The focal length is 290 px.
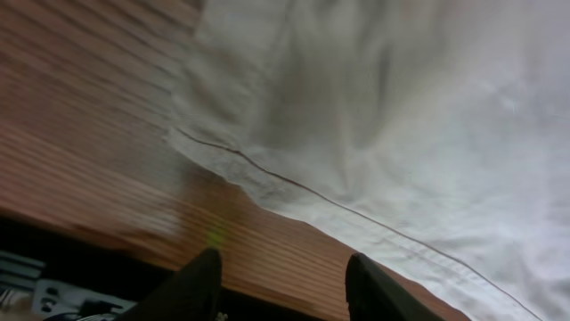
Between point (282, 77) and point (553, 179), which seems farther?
point (553, 179)

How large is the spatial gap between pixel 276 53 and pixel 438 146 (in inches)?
3.27

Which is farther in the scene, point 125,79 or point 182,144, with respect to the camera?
point 182,144

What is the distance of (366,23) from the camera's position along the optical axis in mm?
97

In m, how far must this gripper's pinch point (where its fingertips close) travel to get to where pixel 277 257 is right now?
0.106

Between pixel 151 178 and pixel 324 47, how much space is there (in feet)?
0.358

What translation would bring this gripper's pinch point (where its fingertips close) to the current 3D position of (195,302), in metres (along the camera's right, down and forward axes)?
(-0.022, 0.002, -0.022)

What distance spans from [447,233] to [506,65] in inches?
4.08

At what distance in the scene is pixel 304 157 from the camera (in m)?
0.137

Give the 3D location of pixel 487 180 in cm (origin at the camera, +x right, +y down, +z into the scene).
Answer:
(10.0, 0.9, 14.2)

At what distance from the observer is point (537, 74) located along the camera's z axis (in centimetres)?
10.6

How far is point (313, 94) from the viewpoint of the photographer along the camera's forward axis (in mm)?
116

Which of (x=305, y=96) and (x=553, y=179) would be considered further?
(x=553, y=179)

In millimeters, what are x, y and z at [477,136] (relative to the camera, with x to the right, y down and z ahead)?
(84, -11, 125)

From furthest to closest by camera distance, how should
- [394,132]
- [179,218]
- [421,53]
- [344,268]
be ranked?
[344,268], [179,218], [394,132], [421,53]

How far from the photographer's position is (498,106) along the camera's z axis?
0.379 feet

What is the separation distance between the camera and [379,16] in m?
0.096

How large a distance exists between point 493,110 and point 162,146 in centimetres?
14.5

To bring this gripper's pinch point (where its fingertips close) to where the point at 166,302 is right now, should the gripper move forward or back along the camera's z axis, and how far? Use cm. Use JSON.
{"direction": "back", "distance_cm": 3.6}

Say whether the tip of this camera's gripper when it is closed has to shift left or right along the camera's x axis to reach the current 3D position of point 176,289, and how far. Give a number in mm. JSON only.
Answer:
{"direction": "left", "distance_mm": 24}

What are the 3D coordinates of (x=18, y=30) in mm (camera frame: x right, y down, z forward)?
(-97, -47, 104)

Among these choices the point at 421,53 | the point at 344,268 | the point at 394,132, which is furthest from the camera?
the point at 344,268

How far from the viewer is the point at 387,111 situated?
0.119 meters

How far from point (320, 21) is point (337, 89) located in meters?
0.026

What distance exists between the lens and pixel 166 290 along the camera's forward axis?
0.212ft

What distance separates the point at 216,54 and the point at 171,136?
0.154ft

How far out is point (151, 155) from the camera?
141 millimetres
